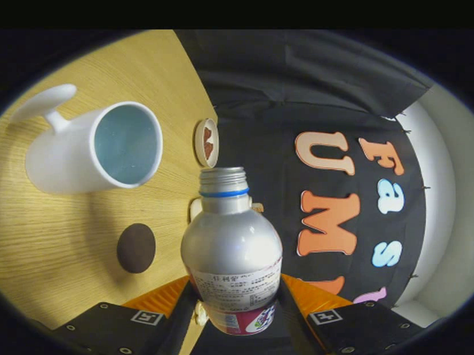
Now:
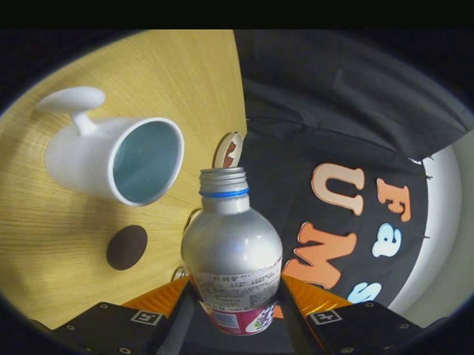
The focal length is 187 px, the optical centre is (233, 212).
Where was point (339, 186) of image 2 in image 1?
[324, 150]
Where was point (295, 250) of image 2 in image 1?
[303, 220]
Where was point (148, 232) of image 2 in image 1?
[153, 229]
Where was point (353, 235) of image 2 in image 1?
[354, 196]
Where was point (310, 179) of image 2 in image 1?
[294, 149]
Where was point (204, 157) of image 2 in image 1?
[184, 146]
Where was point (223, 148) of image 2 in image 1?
[200, 135]
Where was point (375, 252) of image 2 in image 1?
[383, 209]
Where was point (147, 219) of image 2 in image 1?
[147, 216]
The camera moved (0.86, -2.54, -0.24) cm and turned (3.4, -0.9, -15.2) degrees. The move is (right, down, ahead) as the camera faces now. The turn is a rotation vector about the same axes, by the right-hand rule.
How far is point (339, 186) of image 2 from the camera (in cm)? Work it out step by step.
Same point in image 1: (324, 150)
Lens distortion: too large to triangulate
Depth by eye ~ 80.8 cm
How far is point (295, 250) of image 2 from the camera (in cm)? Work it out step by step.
Same point in image 1: (303, 220)
Lens distortion: too large to triangulate
Depth by eye ~ 80.9 cm
